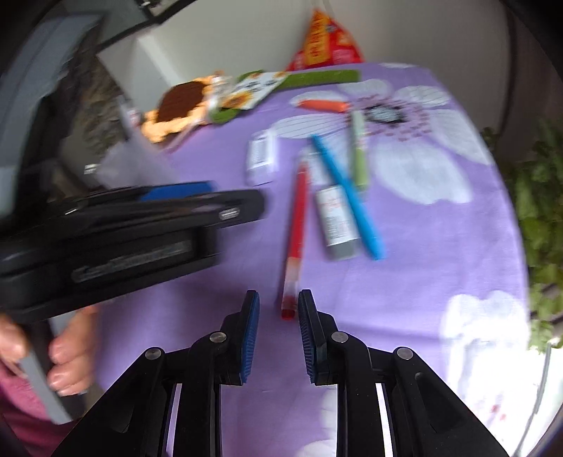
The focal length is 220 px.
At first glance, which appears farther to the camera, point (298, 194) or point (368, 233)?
point (298, 194)

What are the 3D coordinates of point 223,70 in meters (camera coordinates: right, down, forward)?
(-0.180, -0.547, 0.521)

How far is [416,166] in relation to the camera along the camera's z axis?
14.7 cm

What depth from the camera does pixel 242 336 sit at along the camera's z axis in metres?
0.078

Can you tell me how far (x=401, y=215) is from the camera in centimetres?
13.2

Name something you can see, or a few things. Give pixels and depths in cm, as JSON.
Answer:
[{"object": "red pen", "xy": [295, 225], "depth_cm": 15.2}]

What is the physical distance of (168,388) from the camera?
0.179ft

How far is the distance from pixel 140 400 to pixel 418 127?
0.905 ft

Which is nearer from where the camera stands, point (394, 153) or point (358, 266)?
point (358, 266)

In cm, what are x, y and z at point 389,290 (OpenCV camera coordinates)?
(6.4, 3.0, 11.3)

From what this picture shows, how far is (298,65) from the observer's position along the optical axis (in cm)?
37.9

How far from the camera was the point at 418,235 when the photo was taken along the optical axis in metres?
0.121

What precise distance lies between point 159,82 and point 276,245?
77.4 centimetres

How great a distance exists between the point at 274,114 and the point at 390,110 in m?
0.150

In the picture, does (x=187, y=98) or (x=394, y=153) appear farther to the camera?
(x=187, y=98)

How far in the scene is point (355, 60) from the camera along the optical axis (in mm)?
295

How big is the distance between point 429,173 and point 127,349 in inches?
12.40

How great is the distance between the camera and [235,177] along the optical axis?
0.704 ft
